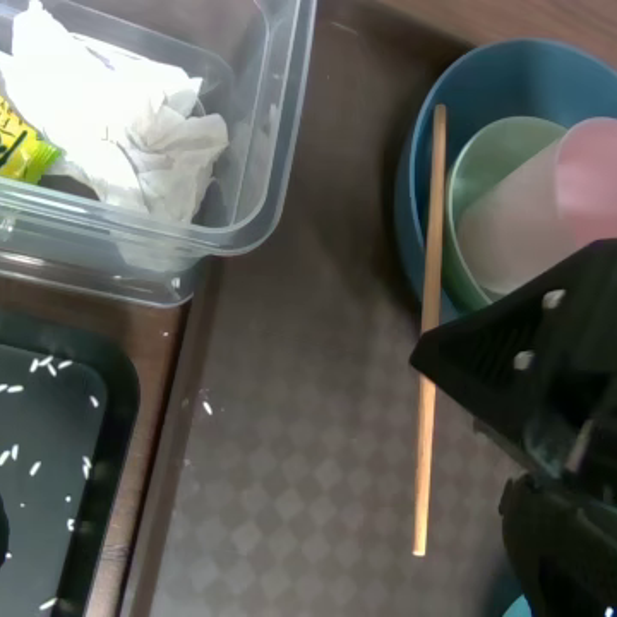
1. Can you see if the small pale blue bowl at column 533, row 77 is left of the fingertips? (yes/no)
no
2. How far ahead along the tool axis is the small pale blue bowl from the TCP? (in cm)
28.5 cm
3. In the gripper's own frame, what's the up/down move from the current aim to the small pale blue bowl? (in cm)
up 5.1 cm
